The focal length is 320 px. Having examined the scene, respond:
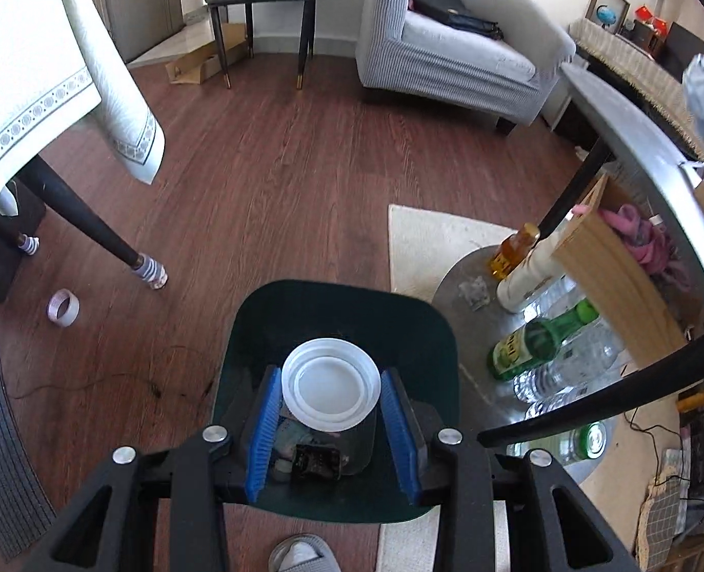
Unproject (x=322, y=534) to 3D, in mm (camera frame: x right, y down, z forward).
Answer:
(-42, 413, 403)

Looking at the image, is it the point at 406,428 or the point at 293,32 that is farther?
the point at 293,32

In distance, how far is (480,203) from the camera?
0.824 metres

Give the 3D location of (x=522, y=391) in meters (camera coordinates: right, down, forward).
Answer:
(0.274, 0.165, 0.428)

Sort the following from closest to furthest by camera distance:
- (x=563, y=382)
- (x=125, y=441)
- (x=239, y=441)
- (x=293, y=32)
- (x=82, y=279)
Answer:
(x=239, y=441) < (x=563, y=382) < (x=125, y=441) < (x=82, y=279) < (x=293, y=32)

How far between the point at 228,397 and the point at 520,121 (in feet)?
4.095

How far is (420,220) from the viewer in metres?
0.753

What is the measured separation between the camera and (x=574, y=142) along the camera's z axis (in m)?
1.244

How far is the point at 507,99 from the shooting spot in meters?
0.865

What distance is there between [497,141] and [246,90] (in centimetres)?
98.6

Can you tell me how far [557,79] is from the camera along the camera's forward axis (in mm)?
745

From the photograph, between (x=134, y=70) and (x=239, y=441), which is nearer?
(x=239, y=441)

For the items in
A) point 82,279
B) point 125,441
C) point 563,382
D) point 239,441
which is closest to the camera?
point 239,441

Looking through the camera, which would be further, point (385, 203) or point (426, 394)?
point (385, 203)

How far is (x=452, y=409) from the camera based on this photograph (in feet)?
0.903

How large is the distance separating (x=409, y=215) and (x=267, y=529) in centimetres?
73.4

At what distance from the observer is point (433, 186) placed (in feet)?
2.718

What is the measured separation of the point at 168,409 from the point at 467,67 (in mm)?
1203

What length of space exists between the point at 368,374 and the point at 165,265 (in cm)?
63.9

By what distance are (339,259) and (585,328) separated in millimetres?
490

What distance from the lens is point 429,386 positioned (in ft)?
1.122

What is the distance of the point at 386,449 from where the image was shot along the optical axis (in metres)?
0.464

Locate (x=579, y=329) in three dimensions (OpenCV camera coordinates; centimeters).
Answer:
(28.3, 5.1, 31.3)
